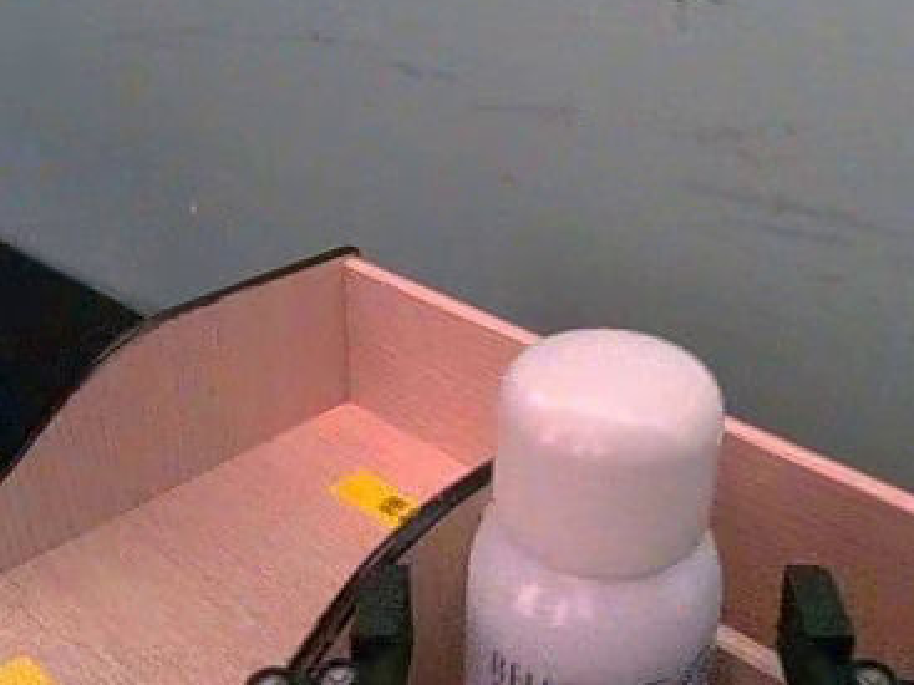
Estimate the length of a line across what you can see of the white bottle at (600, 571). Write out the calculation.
Physical size ≈ 4.2 cm
Edge pixels: (467, 569), (721, 573)
Size in pixels = √((721 - 467)² + (573 - 569)²) = 254 px
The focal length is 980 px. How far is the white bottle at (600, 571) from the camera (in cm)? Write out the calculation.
Depth = focal length × physical size / size in pixels = 980 × 4.2 / 254 = 16.2 cm
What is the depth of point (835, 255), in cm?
30.5
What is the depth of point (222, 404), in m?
0.30
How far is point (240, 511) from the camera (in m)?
0.28
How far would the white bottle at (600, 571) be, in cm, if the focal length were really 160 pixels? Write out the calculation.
Depth = focal length × physical size / size in pixels = 160 × 4.2 / 254 = 2.6 cm
